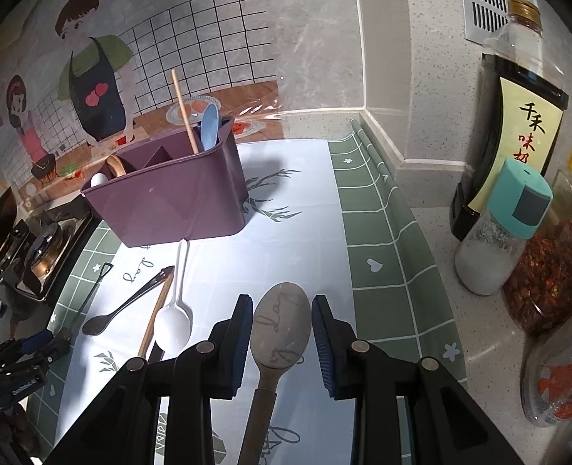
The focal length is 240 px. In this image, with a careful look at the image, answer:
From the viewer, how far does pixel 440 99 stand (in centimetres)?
17.1

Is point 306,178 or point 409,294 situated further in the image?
point 306,178

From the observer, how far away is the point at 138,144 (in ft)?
0.80

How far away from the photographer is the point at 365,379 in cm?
6.0

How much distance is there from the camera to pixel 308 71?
0.33 metres

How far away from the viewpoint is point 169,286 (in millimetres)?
217

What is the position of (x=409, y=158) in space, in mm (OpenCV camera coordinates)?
(135, -82, 226)

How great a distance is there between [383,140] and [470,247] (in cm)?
17.1

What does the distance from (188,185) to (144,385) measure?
182 mm

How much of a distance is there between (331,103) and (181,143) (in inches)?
10.37

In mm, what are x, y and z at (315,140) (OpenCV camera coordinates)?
(52, -163, 399)

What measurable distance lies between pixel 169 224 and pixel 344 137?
321 millimetres

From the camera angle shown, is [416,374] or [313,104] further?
[313,104]

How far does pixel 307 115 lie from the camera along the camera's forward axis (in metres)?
0.37

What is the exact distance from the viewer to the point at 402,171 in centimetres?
22.4

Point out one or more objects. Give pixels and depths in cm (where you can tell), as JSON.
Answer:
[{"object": "salt shaker", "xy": [503, 230]}, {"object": "white plastic spoon", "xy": [173, 322], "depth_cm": 18.7}, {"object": "large translucent spoon", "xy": [280, 328]}, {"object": "wooden stick", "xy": [183, 110], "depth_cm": 21.4}, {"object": "blue spoon", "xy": [208, 128], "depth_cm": 22.7}, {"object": "soy sauce bottle", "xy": [510, 133]}]

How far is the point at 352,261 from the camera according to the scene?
8.36 inches

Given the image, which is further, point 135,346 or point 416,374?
point 135,346
